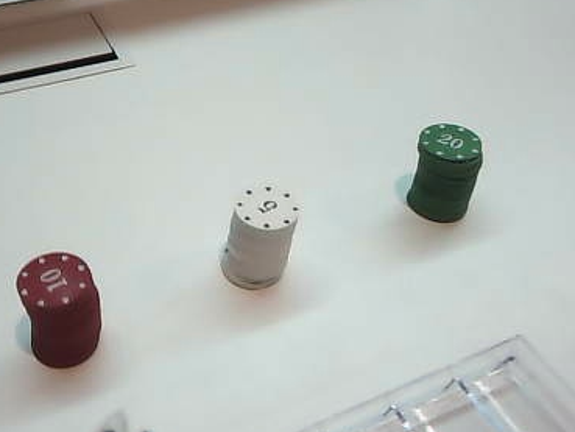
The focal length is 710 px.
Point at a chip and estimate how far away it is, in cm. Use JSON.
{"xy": [451, 141], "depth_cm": 45.6}
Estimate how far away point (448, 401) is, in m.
0.374
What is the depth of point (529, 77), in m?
0.607
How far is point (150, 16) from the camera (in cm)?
68.9
